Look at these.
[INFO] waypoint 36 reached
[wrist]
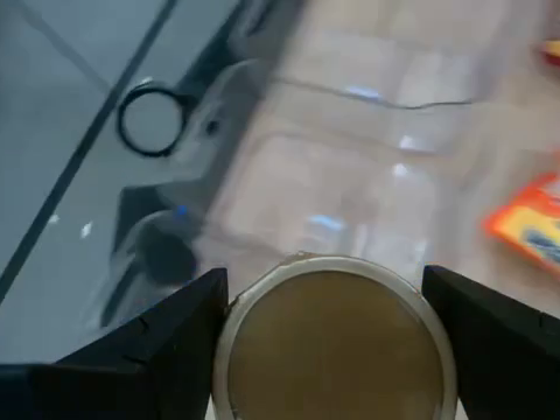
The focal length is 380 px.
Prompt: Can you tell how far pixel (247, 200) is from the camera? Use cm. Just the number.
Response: 44.0

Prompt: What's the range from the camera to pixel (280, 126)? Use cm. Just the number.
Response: 46.6

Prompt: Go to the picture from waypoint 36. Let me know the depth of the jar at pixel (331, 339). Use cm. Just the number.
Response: 9.0

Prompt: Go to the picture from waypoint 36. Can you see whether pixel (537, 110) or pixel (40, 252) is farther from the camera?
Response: pixel (40, 252)

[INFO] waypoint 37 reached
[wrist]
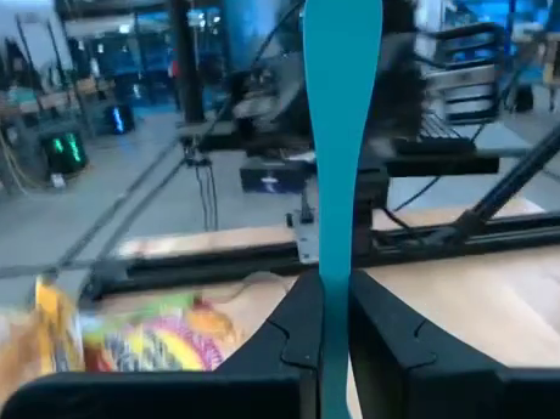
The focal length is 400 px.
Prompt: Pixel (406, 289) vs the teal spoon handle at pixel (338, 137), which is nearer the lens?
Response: teal spoon handle at pixel (338, 137)

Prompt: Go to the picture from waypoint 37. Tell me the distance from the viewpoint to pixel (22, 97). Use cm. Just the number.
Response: 423.4

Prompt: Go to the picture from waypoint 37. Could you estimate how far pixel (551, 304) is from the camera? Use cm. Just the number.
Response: 43.9

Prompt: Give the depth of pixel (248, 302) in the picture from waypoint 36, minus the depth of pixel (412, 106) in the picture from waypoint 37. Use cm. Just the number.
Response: -14.1

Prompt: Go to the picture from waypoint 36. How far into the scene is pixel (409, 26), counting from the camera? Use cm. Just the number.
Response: 48.1

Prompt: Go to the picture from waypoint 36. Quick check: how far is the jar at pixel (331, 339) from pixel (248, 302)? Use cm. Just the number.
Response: 2.2

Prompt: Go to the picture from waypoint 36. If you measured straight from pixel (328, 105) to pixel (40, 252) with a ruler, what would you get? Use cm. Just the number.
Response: 148.6

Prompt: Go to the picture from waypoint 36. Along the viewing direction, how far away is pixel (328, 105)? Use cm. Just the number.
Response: 46.2

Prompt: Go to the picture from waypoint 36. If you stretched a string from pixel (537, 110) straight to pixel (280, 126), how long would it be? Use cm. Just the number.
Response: 28.7

